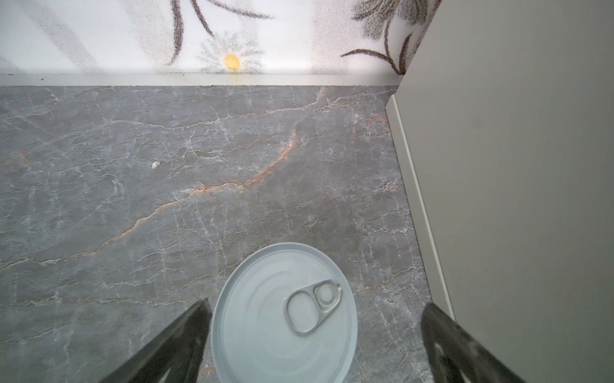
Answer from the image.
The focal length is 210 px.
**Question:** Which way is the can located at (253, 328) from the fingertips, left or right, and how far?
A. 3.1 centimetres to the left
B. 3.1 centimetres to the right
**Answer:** A

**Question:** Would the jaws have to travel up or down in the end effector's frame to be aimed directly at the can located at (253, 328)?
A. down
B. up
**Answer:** A

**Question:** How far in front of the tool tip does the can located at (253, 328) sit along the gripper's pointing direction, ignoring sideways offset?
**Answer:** 0.8 centimetres.

